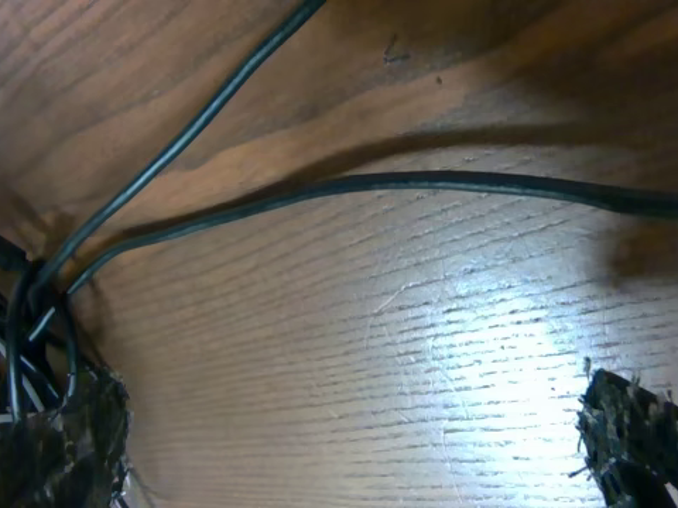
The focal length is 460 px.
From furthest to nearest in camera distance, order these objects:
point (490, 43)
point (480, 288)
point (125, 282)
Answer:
point (125, 282), point (480, 288), point (490, 43)

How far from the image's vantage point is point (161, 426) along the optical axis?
0.218 meters

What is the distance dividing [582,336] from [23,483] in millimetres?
124

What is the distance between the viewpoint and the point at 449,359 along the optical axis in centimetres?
13.9

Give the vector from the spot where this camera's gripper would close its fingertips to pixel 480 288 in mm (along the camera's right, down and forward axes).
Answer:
(39, -25, 32)

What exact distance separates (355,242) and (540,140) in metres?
0.058

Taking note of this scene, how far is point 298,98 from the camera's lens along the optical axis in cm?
13.1

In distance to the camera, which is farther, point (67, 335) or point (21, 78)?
point (67, 335)

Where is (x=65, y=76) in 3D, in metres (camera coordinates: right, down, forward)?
(-0.099, -0.065, 0.166)

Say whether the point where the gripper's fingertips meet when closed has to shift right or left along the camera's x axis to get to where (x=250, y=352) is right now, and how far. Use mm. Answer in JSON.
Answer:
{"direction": "left", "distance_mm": 35}

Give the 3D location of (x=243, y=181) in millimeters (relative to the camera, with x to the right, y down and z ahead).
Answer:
(-31, -24, 149)

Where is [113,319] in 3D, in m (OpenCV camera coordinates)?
(-0.100, 0.029, 0.205)

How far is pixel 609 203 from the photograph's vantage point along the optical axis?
10.6 centimetres

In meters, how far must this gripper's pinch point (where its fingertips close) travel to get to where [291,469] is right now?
0.110

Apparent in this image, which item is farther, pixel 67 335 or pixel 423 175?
pixel 67 335

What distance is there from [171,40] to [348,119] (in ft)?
0.209

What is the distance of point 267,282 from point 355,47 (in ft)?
0.265

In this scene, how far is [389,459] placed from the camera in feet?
0.538

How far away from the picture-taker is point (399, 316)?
142 mm

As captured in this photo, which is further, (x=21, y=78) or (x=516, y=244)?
(x=21, y=78)

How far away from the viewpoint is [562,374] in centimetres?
12.6

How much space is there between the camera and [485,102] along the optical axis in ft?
0.362

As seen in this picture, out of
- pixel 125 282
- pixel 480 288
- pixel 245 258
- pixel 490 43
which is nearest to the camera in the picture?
pixel 490 43

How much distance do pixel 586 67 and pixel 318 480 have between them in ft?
0.556

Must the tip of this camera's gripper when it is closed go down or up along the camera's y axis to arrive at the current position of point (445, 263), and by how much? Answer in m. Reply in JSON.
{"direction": "up", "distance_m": 0.032}

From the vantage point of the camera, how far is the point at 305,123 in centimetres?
13.2

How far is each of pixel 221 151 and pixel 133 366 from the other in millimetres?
119
